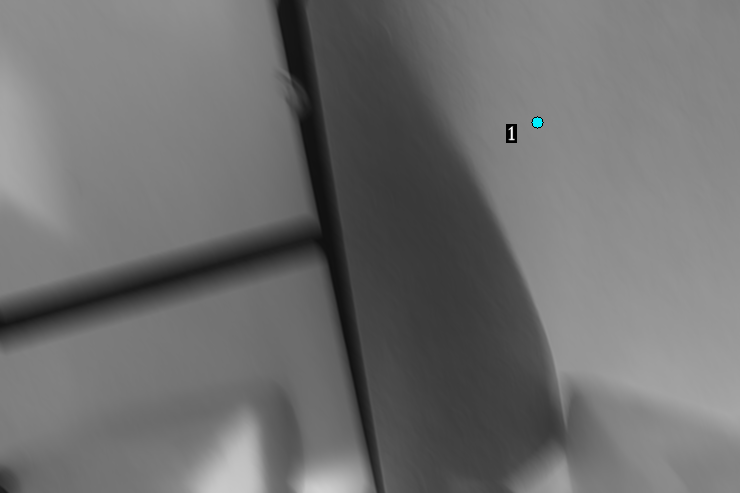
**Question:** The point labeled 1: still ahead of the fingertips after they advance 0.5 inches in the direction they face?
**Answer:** Yes.

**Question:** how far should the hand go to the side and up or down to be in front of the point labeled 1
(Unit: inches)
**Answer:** 0.7 inches to the right and 1.5 inches up, then it's aligned.

